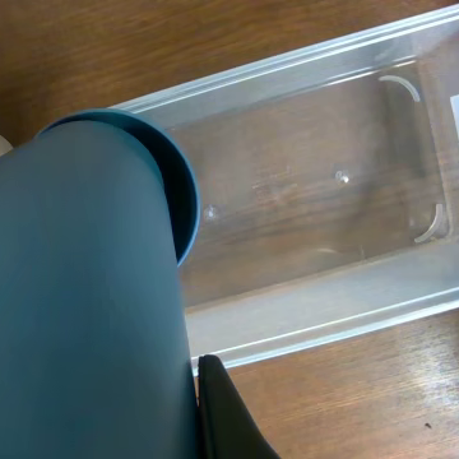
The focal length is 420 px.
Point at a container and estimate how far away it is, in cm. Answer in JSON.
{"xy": [375, 154], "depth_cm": 35.7}
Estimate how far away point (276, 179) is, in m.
0.362
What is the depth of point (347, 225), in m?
0.365
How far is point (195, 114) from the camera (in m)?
0.351
